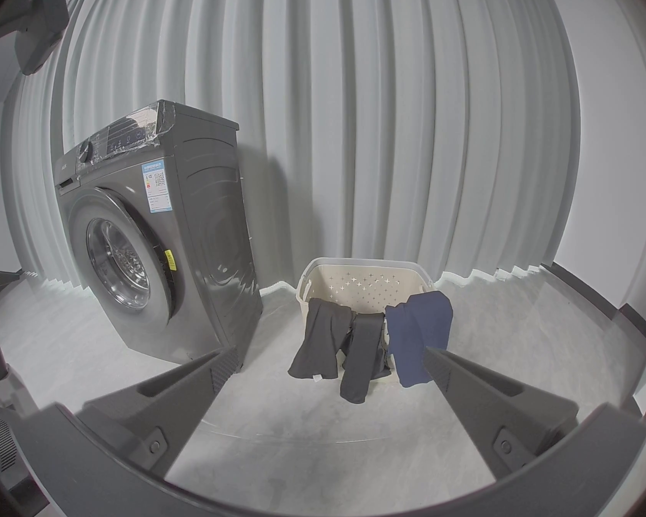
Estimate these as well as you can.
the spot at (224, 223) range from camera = 58.4 centimeters
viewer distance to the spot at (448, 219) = 91.9 centimeters
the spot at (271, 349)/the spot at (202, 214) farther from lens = The spot at (271, 349)
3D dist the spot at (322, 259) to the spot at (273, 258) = 46.6 centimeters
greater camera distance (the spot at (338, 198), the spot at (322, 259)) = The spot at (338, 198)
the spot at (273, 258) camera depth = 107.5 centimeters
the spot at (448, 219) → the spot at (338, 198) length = 58.4 centimeters
